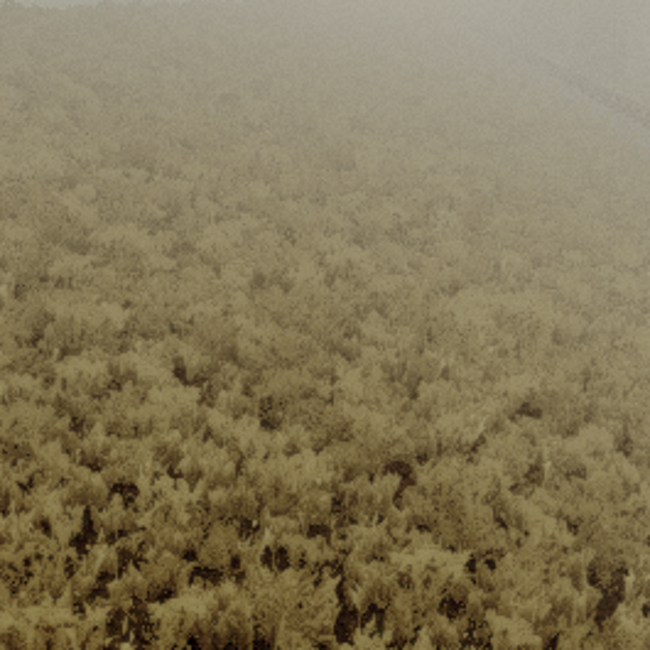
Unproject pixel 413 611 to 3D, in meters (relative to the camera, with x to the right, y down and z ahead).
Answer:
(0.74, 2.28, 6.54)

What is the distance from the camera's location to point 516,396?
9.17 m

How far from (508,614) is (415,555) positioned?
2.87ft

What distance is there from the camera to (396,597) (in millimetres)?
6150

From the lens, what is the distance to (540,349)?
10.3 metres

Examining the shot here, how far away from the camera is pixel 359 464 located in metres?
7.64

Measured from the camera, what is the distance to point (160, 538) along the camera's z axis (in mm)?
6552

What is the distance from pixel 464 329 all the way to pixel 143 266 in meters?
4.43

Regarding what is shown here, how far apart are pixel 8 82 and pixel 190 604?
16.0 metres

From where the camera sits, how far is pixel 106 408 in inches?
314

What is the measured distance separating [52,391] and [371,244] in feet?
21.4

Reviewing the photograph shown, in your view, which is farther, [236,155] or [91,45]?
[91,45]

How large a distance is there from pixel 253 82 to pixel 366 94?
14.5ft

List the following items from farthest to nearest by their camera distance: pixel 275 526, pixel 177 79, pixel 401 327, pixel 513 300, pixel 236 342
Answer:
pixel 177 79 → pixel 513 300 → pixel 401 327 → pixel 236 342 → pixel 275 526

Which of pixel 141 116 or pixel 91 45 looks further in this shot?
pixel 91 45

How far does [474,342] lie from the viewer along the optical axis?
10190 millimetres

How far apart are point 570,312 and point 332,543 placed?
6.36 m

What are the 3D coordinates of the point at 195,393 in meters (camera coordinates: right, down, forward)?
(-1.27, 0.65, 8.06)

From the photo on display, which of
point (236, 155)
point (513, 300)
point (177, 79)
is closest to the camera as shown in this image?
point (513, 300)

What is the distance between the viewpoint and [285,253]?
446 inches

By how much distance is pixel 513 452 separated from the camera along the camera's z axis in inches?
316

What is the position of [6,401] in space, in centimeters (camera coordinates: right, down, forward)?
(-304, 69, 794)

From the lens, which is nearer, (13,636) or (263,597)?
(13,636)
